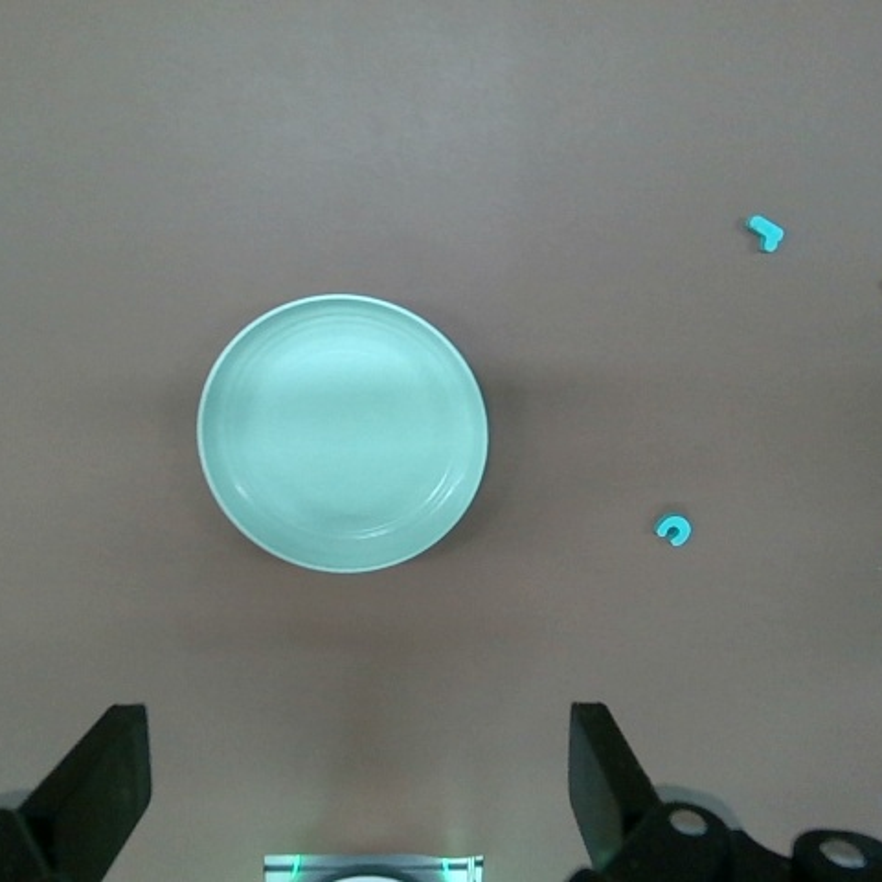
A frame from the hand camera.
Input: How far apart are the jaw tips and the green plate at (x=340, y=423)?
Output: 35.0 centimetres
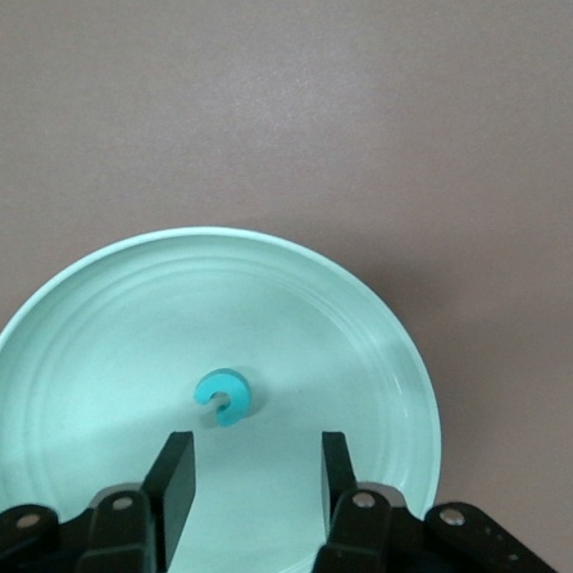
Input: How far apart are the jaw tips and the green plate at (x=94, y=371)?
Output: 9.6 centimetres
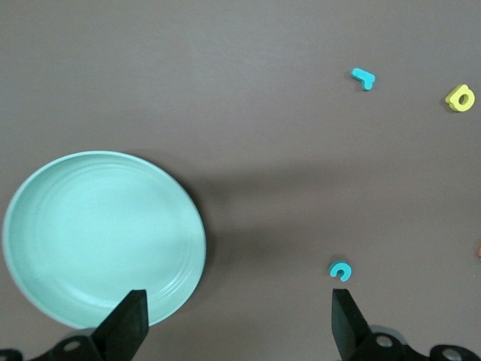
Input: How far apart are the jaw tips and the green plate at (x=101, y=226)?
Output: 23.2 centimetres
